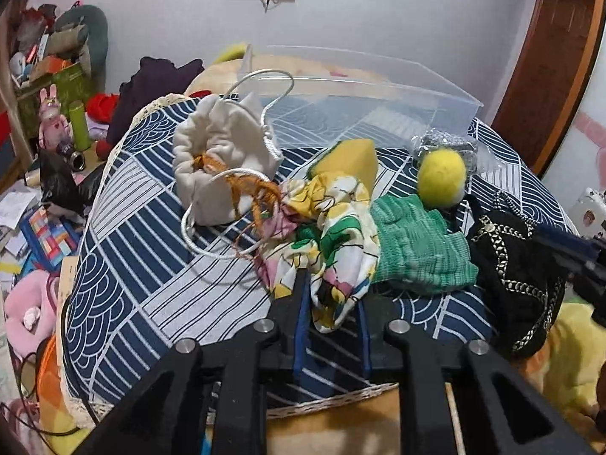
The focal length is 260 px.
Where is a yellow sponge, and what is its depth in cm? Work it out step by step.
Location: (354, 157)
Edge pixels: (325, 155), (377, 168)
Span in the image = √((377 − 325)² + (168 − 155)²) = 54 px
Actual span ≈ 4.0 cm
Distance = focal length × actual span / span in the image = 260 × 4.0 / 54 = 19.3 cm
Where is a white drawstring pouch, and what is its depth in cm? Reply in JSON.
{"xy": [224, 130], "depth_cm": 15.0}
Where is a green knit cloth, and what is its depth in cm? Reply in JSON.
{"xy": [423, 259], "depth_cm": 14.5}
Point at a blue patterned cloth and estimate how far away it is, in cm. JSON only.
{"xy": [142, 293], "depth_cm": 11.9}
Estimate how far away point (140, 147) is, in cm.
21.1
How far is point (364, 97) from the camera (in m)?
0.213
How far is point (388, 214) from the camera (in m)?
0.162
